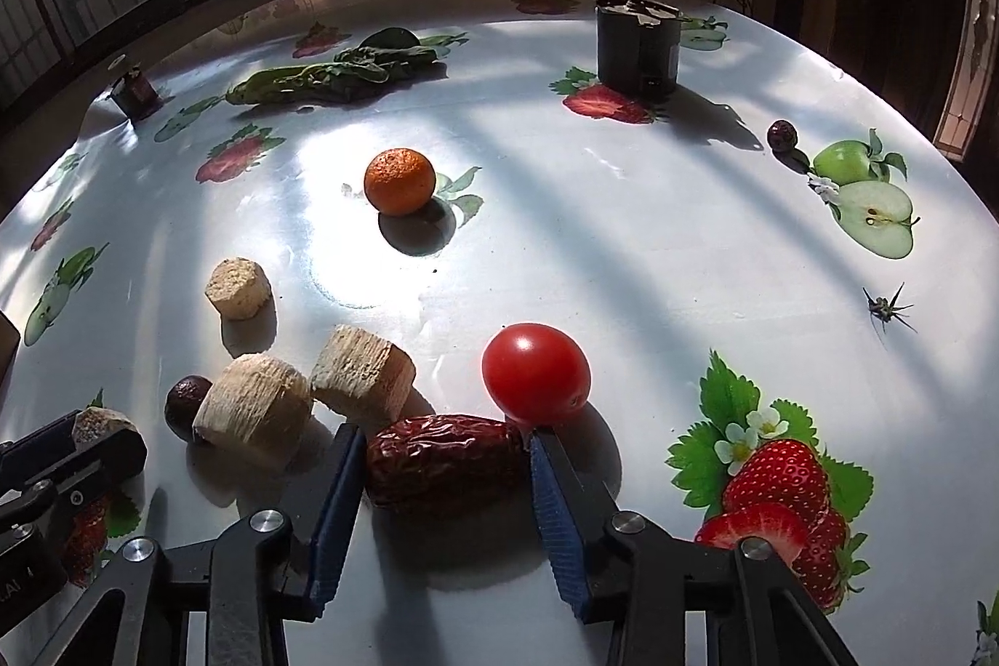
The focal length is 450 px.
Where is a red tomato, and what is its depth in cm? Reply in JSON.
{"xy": [536, 374], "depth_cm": 11.4}
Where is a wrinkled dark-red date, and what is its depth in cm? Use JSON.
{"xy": [439, 465], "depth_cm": 11.0}
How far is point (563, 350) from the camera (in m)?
0.12
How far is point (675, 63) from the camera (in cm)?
23.2
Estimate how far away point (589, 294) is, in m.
0.16
